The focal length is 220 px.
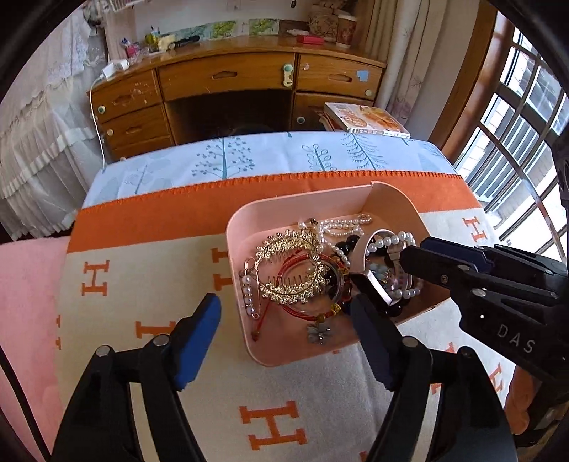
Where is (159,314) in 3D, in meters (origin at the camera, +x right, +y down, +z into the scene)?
(-0.114, 0.068, 0.170)

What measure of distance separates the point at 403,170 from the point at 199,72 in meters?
0.72

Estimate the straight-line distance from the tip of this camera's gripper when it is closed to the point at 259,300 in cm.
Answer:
5.3

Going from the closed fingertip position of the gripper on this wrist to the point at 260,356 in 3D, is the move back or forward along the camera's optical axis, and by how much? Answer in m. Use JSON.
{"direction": "forward", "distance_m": 0.028}

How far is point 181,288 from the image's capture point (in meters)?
0.18

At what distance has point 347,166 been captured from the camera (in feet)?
0.93

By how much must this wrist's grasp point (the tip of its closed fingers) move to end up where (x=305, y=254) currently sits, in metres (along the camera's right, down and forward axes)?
(0.020, -0.023, 0.064)

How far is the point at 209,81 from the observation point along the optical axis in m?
0.59

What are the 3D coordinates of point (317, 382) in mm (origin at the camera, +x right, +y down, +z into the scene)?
(28, 116, 151)

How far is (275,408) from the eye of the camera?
0.14 m

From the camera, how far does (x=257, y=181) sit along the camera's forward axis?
0.835ft

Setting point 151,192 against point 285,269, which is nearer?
point 285,269

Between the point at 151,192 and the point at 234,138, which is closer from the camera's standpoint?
the point at 151,192

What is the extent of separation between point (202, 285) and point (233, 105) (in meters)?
1.01

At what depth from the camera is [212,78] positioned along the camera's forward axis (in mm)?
585

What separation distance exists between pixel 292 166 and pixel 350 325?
0.20 metres

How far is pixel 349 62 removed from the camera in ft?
1.84

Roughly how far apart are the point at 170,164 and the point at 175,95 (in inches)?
23.42

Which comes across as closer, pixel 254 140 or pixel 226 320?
pixel 226 320

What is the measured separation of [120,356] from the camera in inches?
2.39

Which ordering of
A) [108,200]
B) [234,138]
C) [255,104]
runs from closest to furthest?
[108,200], [234,138], [255,104]

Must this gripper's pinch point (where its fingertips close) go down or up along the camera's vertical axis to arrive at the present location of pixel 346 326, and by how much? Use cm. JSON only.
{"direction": "down", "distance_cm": 3.8}

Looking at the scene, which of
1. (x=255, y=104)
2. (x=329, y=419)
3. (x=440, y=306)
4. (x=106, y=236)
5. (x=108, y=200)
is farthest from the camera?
(x=255, y=104)

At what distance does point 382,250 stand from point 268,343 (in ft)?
0.45

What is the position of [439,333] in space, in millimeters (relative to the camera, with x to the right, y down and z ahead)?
(163, 96, 170)

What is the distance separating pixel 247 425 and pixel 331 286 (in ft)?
0.46

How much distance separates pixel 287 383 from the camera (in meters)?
0.15
